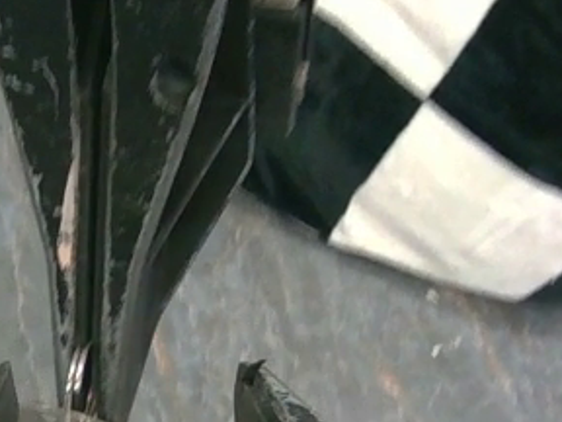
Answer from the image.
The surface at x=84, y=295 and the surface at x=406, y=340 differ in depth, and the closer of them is the surface at x=84, y=295.
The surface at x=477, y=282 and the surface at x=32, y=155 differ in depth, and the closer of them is the surface at x=32, y=155.
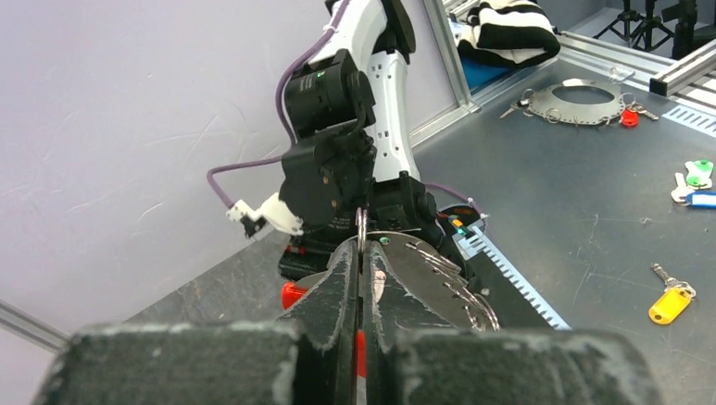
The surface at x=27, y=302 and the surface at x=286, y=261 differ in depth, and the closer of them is the surface at x=286, y=261.
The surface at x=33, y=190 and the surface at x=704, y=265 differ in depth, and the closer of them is the surface at x=704, y=265.
